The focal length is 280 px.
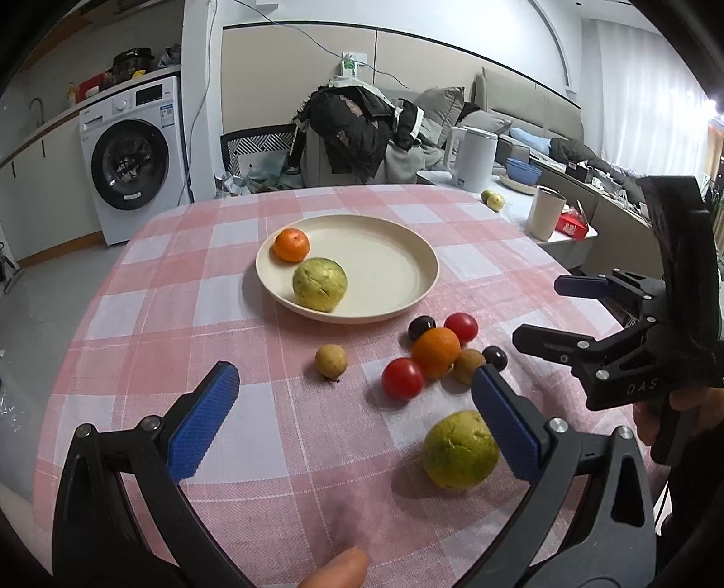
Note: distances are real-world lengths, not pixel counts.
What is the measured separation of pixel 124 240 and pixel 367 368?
6.366 ft

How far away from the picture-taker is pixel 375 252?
1.342 feet

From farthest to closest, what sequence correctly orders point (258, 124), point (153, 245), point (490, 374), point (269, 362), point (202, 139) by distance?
point (258, 124) → point (202, 139) → point (153, 245) → point (269, 362) → point (490, 374)

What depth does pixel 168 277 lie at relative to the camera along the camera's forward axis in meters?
0.34

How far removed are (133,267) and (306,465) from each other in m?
0.41

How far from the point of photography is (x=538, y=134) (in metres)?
2.39

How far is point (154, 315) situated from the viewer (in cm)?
27.7

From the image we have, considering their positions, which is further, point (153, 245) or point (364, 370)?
point (153, 245)

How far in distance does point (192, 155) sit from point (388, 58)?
1.94 meters

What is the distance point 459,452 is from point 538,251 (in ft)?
1.58

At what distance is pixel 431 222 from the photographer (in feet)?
1.71

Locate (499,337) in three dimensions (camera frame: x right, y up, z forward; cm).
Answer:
(16.9, -6.2, 29.0)

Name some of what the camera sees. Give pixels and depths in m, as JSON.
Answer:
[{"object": "cream plate", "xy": [389, 267], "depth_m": 0.381}, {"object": "yellow-green citrus", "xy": [460, 449], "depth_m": 0.143}, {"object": "small orange", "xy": [292, 244], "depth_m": 0.361}, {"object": "green-yellow citrus", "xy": [320, 285], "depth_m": 0.273}, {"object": "washing machine", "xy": [131, 158], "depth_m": 1.175}]

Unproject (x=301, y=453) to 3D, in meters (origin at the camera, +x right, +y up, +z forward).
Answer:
(-0.041, -0.130, 0.182)

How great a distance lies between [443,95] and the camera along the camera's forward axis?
159.8 cm

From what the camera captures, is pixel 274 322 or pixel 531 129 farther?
pixel 531 129

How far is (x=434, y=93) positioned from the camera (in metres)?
1.64

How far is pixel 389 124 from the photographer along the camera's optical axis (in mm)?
1437
